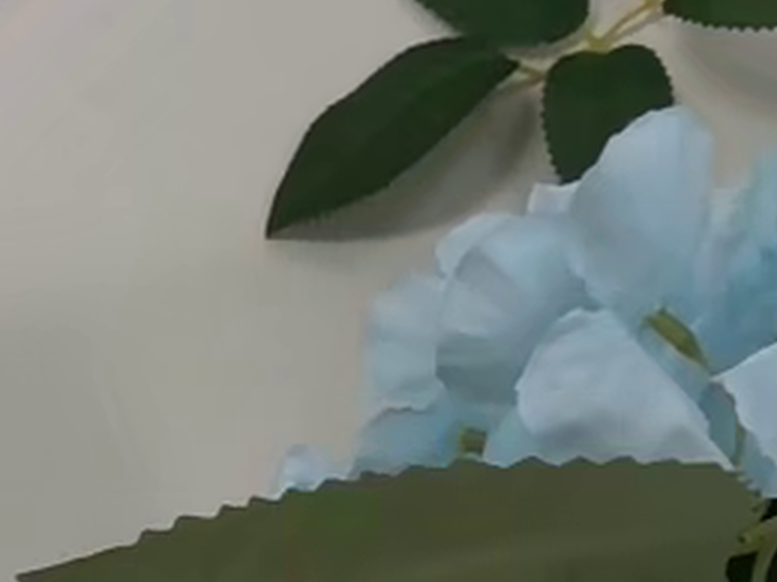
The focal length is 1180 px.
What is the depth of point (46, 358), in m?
0.287
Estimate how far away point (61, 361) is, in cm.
28.7
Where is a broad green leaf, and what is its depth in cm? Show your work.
Location: (403, 112)
Opposite edges: (270, 215), (487, 44)
Size in the image = sqrt((487 - 270)^2 + (215 - 44)^2) = 276 px
Physical size ≈ 7.2 cm
Distance = focal length * physical size / size in the image = 1180 * 7.2 / 276 = 30.8 cm
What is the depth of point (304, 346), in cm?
29.0
